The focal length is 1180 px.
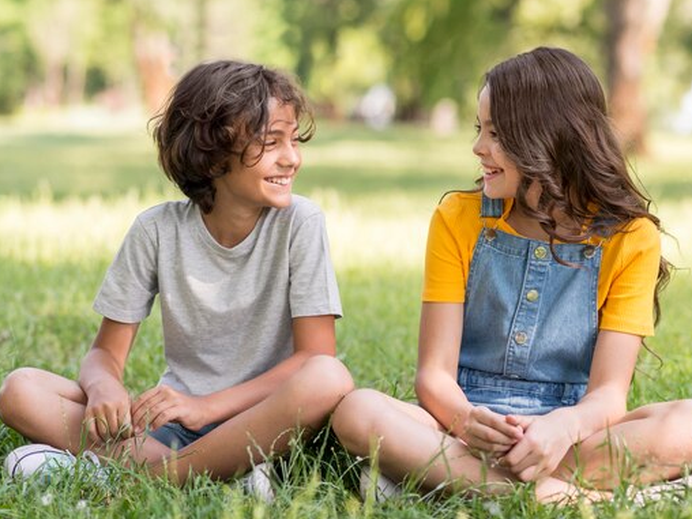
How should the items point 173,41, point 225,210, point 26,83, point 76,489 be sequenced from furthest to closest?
point 26,83 > point 173,41 > point 225,210 > point 76,489

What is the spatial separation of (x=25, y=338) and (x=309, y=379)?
82.5 inches

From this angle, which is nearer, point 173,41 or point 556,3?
point 556,3

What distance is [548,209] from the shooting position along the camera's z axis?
300 cm

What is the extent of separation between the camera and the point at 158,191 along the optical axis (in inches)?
429

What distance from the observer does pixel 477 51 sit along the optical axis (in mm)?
21300

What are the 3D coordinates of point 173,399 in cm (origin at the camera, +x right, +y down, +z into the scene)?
(-43, 35, 297)

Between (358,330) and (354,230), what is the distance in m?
3.18

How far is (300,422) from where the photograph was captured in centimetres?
281

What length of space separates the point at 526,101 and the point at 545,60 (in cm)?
12

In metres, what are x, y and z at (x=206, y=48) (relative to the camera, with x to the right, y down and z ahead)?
(-5.39, -8.15, 45.60)

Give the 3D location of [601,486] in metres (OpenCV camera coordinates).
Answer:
(0.59, 0.52, 2.71)

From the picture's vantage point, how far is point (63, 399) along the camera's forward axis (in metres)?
3.11

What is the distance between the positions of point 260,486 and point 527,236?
3.13 ft

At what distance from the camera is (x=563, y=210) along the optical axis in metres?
3.01

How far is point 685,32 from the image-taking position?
27.3 meters

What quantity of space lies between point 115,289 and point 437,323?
886 mm

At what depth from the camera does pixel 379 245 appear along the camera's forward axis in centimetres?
730

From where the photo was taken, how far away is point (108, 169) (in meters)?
15.1

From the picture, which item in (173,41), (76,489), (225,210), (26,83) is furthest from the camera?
(26,83)

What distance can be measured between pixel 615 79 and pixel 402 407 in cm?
1350

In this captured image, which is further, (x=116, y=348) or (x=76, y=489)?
(x=116, y=348)

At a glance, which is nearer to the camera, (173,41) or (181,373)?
(181,373)
